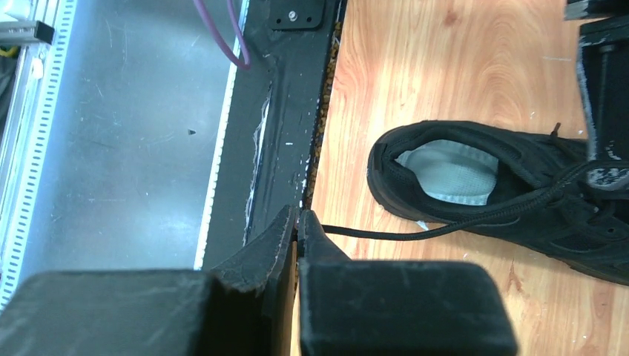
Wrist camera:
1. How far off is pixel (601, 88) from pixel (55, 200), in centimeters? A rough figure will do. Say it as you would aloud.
Sixty-five centimetres.
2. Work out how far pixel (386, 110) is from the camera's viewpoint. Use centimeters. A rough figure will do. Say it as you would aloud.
Thirty-four centimetres.
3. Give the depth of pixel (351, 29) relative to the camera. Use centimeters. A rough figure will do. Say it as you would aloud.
Thirty-six centimetres.
